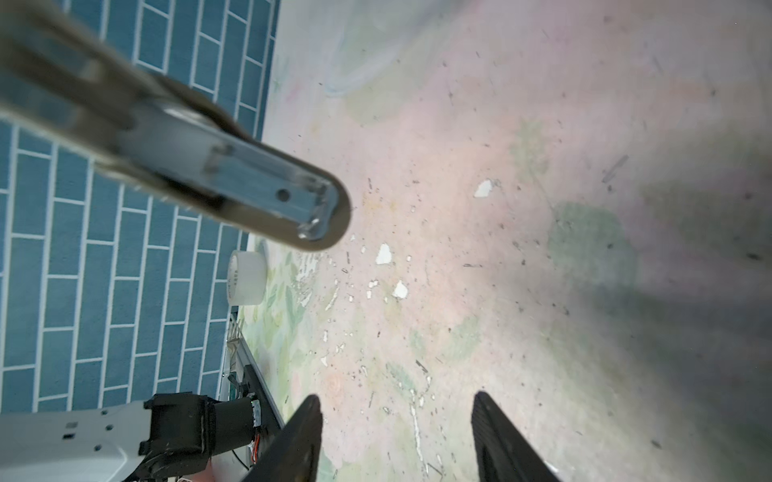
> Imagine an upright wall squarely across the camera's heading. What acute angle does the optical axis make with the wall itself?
About 51 degrees.
